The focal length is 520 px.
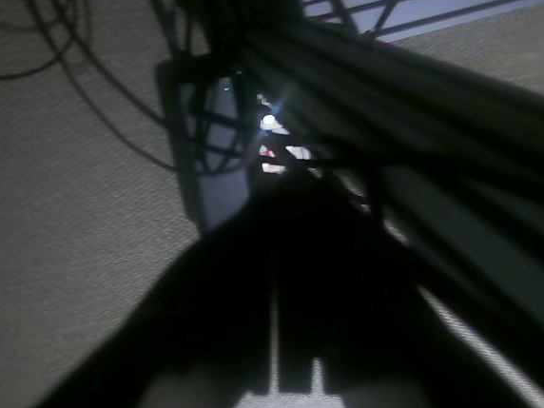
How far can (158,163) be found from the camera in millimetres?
641

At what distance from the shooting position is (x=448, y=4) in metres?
0.59

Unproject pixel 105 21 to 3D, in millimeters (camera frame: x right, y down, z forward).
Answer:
(-177, -194, 573)

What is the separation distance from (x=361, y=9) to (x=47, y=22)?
0.34 m

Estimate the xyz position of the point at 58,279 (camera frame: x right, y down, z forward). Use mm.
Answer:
(-275, 98, 678)

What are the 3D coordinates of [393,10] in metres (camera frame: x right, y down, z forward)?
(0.137, -0.215, 0.585)

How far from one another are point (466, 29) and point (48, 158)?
52.1cm

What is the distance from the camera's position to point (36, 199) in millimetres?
631

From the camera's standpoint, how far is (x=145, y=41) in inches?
23.07

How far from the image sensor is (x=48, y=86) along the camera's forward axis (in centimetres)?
58.8

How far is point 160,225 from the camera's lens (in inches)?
26.42

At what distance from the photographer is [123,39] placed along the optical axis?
58.2 cm

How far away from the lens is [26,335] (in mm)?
701

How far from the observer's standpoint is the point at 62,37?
57.2 cm

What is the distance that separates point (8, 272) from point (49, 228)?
0.269 ft
